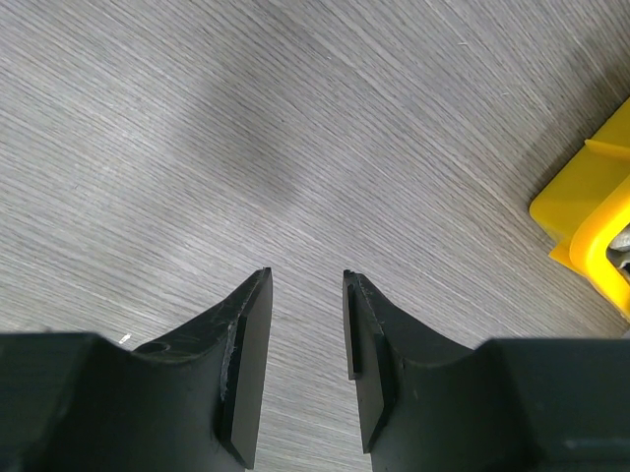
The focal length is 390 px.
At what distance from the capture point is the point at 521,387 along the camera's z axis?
0.105ft

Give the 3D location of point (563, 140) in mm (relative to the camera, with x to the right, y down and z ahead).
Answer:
(151, -58, 233)

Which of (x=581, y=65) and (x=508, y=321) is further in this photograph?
(x=508, y=321)

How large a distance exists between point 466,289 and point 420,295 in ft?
0.113

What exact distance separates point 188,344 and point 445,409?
0.050 metres

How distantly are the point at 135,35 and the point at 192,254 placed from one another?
0.104 m

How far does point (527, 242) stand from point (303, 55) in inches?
7.51

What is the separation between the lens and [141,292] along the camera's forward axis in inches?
8.10

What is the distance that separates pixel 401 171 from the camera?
0.215m

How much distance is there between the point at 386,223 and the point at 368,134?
5.4cm

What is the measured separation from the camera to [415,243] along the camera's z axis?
0.237 metres

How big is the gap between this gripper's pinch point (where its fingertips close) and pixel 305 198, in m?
0.070

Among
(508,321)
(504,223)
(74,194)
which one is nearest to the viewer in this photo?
(74,194)

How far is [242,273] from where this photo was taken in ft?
0.709

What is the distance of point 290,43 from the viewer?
0.575 feet

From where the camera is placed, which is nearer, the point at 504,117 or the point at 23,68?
the point at 23,68

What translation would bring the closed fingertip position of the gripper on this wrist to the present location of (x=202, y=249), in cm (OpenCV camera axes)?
(-5.8, -1.1, 5.5)

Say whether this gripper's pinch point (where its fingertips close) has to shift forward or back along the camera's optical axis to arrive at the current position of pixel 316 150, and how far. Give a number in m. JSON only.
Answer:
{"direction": "forward", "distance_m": 0.049}

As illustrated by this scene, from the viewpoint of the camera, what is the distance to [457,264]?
0.826 feet

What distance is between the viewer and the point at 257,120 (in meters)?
0.185

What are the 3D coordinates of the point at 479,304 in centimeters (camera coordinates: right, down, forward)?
(11.6, 4.9, 27.2)

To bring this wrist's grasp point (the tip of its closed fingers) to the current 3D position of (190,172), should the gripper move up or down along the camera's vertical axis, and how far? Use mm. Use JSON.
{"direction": "up", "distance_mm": 49}

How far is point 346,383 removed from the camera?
0.271m

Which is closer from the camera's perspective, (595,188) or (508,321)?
(595,188)

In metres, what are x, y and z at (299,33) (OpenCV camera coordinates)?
(-0.008, -0.092, 0.175)

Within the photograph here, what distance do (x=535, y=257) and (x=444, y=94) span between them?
0.458ft

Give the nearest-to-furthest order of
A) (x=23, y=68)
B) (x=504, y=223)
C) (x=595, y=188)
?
1. (x=23, y=68)
2. (x=595, y=188)
3. (x=504, y=223)
